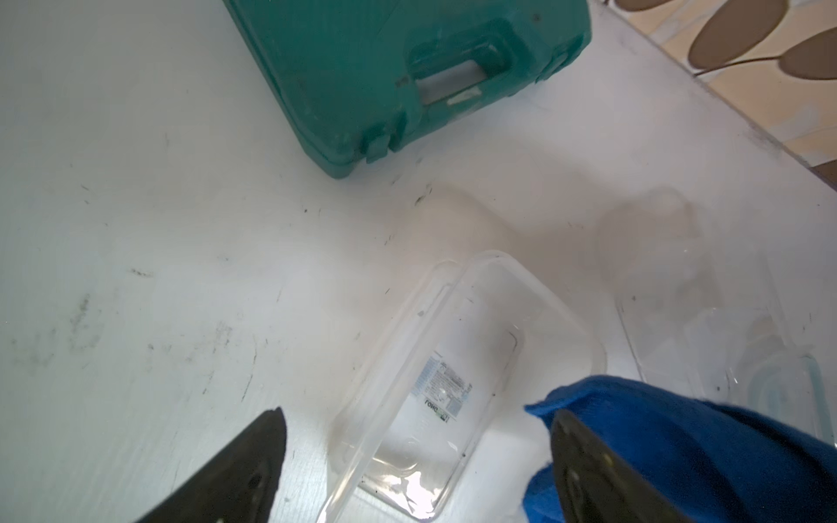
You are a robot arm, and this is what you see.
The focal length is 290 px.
gripper close to the deep lunch box at pixel (x=535, y=290): should it move right or left to line up?
Answer:
Right
Determine whether the gripper fingers lie to the left or right of the label at pixel (x=442, y=388) in image coordinates.
Answer:
Left
Looking at the picture, is the label at pixel (x=442, y=388) down or up from the deep lunch box at pixel (x=535, y=290)? Just say which.
Answer:
Down
